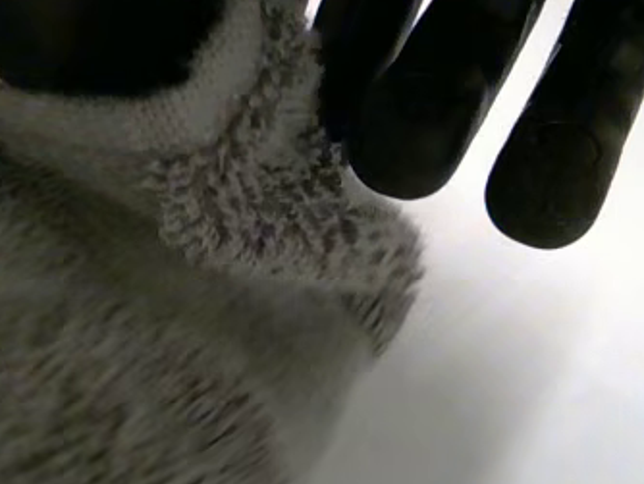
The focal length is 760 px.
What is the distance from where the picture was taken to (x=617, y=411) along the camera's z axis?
0.690 feet

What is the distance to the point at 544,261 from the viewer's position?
0.252 metres

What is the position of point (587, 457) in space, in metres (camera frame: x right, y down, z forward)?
(0.068, 0.055, 0.195)

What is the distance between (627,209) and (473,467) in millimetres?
155

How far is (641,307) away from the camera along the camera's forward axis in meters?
0.249

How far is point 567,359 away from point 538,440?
34 mm

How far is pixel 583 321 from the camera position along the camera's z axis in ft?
0.767

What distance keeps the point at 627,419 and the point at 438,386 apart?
5.7cm

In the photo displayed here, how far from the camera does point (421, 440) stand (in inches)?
7.19

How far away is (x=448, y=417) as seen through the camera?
0.624 ft

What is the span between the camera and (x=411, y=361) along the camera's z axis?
0.654ft

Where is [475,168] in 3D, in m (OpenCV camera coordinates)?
(0.056, -0.027, 0.278)

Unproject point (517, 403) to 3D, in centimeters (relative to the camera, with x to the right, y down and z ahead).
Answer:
(5.1, 4.2, 20.0)

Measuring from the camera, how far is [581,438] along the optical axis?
0.199 metres

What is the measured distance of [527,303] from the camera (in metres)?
0.231
